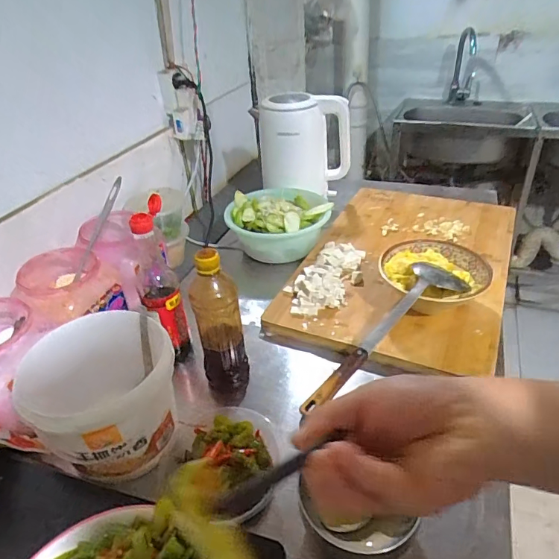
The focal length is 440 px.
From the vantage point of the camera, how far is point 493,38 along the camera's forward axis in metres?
1.753

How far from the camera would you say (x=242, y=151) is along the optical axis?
4.221 feet

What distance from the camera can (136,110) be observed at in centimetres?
97.6

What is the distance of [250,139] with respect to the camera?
1.519 metres

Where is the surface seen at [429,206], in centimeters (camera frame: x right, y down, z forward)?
(34.9, -17.0, 101.7)

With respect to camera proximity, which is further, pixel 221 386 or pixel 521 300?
pixel 521 300

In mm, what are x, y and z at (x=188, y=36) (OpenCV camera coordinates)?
(-201, -534, 965)

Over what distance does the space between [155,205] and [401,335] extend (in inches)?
16.25

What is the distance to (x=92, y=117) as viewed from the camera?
0.992 meters

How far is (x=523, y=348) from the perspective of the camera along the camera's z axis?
1733mm

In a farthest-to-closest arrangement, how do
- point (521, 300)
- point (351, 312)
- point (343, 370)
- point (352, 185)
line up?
point (521, 300)
point (352, 185)
point (351, 312)
point (343, 370)

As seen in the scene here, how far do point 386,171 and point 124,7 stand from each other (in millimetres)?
1381

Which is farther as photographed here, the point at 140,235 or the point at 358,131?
the point at 358,131

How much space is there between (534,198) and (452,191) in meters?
0.908

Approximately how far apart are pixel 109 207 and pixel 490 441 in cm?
63.7

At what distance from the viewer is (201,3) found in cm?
123.9

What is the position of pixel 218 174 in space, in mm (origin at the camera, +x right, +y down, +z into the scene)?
(-174, -301, 1258)

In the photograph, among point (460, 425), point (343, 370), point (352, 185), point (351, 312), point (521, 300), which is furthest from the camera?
point (521, 300)

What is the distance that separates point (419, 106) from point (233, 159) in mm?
1069

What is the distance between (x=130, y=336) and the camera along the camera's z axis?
0.595 m

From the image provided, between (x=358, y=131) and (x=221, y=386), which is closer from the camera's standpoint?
(x=221, y=386)

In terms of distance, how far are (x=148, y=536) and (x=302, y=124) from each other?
812 mm

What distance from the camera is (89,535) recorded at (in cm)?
38.7
